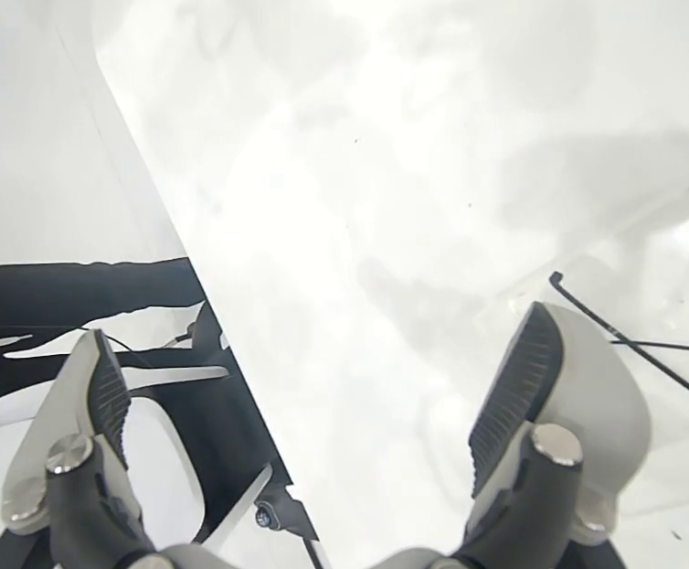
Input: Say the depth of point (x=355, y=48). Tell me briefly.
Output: 9.3 in or so.
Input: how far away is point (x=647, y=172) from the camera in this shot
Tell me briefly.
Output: The camera is 6.9 in from point (x=647, y=172).
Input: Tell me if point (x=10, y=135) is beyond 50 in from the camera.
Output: Yes.
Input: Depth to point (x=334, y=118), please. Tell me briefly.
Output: Roughly 9.8 in from the viewpoint.
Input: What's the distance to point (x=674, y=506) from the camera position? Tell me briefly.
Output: The depth is 7.2 in.
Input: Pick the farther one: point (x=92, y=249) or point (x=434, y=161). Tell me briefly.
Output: My answer is point (x=92, y=249).
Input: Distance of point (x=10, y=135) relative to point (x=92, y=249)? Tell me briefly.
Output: That's roughly 42.2 in.
